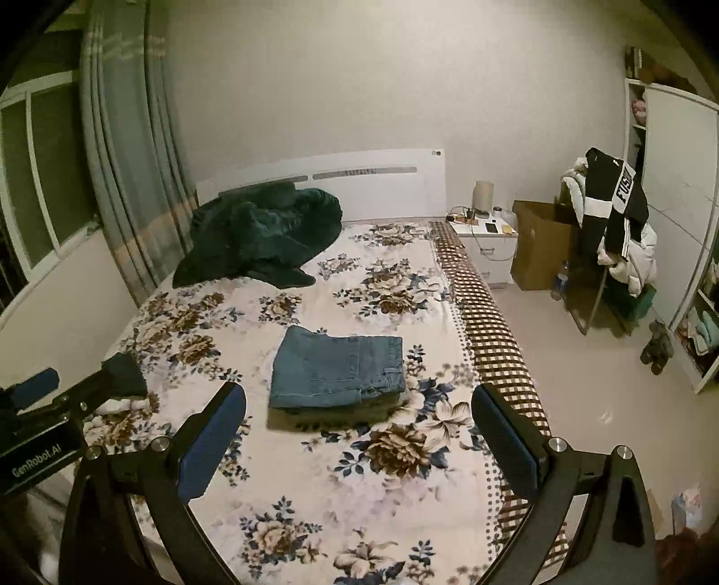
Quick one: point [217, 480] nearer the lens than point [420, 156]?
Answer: Yes.
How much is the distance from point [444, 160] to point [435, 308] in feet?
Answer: Approximately 4.2 ft.
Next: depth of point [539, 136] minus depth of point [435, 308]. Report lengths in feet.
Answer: Approximately 1.4 ft.
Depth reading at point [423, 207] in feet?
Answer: Approximately 6.2 ft.
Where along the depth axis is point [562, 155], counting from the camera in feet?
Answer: Approximately 5.0 ft.
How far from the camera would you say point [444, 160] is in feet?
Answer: Approximately 5.6 ft.
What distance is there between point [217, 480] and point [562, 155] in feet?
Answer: Approximately 9.3 ft.
